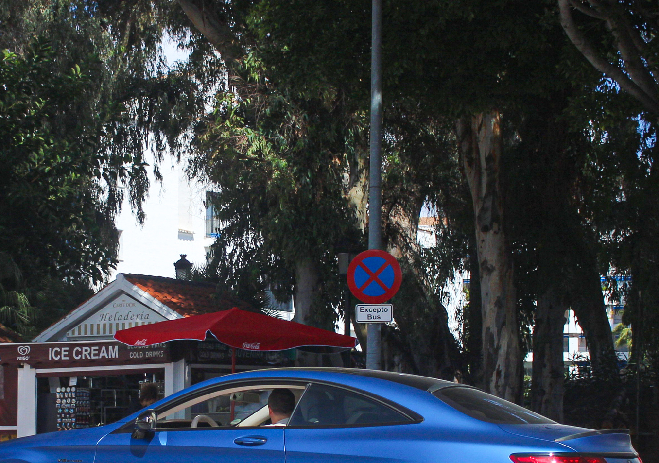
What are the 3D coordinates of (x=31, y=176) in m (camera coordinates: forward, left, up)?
(27.43, 7.13, 1.32)

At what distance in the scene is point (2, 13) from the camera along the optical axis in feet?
88.3

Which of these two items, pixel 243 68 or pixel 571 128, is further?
pixel 243 68

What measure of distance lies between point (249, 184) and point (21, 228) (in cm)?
723

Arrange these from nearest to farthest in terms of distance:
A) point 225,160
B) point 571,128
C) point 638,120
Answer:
point 571,128 → point 638,120 → point 225,160

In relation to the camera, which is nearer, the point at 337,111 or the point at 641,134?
the point at 641,134

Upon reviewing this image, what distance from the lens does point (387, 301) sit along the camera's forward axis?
16.9 m

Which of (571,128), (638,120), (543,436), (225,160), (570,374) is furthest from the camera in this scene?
(225,160)

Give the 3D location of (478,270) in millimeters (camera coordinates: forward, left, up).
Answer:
(21492, -2745, -733)

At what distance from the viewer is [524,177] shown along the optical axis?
20529 mm

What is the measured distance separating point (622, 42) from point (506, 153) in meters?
7.18

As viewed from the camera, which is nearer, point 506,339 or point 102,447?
point 102,447

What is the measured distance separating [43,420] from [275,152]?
24.4 ft

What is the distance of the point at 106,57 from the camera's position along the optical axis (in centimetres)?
2943

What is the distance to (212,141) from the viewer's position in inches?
976

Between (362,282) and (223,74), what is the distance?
15.0 m

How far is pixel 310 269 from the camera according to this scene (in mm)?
25023

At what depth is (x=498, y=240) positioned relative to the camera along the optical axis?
18.8m

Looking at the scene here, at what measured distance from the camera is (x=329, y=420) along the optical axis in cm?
799

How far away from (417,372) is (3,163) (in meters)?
11.4

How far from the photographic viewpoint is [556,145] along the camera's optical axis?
66.3 feet

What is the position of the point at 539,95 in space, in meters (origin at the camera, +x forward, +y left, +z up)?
(17.19, -3.04, 1.97)

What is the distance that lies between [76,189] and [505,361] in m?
13.0
